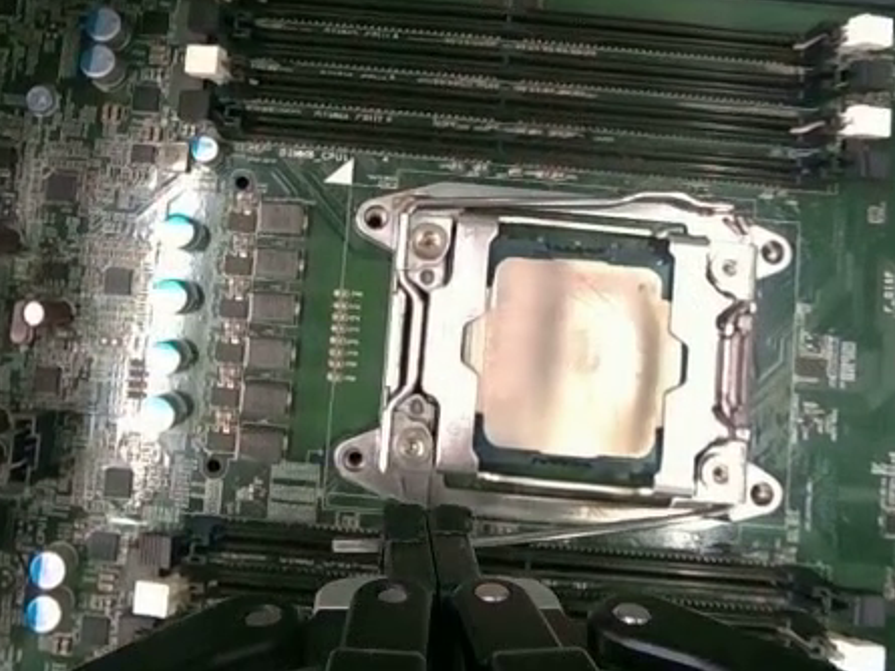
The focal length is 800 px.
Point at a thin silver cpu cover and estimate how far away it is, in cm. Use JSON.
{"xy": [737, 344], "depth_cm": 17.9}
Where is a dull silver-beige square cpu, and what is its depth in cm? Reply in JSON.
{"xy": [568, 344], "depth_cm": 17.8}
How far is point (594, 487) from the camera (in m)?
0.18
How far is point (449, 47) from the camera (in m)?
0.19
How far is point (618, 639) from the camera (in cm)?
10.2
